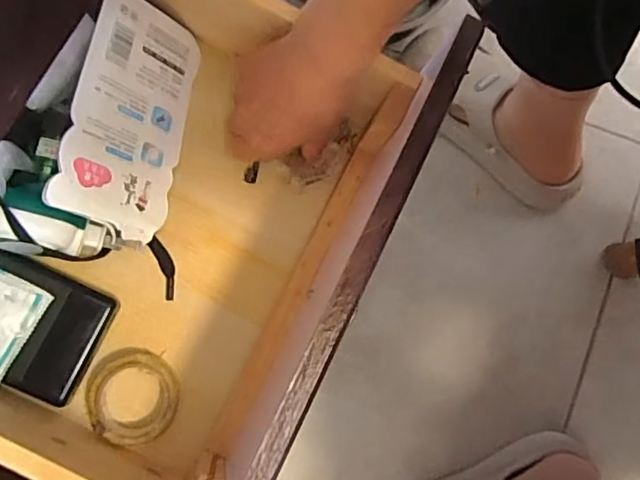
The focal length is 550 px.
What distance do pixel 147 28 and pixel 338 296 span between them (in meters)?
0.258

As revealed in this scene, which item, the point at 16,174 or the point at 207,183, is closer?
the point at 16,174

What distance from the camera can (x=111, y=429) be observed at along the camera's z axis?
379mm

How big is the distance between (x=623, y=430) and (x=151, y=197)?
51.1cm

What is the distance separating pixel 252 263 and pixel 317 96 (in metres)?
0.145

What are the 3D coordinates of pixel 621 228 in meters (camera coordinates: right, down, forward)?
(0.327, -0.013, 0.610)

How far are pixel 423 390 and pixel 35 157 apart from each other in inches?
16.83

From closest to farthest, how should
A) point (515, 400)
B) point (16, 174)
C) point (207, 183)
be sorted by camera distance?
point (16, 174), point (207, 183), point (515, 400)

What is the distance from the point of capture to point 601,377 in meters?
0.584

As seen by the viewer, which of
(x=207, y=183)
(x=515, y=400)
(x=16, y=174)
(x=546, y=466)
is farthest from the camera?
(x=515, y=400)

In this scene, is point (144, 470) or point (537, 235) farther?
point (537, 235)

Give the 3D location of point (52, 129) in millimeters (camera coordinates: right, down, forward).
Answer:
(-196, -81, 395)

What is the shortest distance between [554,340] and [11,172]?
1.739 feet

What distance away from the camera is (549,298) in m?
0.606

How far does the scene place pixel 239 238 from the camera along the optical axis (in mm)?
427

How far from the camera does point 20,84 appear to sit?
0.911 feet

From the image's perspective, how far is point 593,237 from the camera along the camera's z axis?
614 mm

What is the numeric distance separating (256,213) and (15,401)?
208mm

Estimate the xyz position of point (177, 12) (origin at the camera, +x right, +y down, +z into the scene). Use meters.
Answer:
(-0.110, -0.177, 0.418)

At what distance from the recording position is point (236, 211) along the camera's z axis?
0.430 m

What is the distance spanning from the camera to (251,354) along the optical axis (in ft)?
1.331

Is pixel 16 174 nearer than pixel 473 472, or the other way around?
pixel 16 174

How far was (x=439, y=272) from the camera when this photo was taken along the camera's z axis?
2.029ft
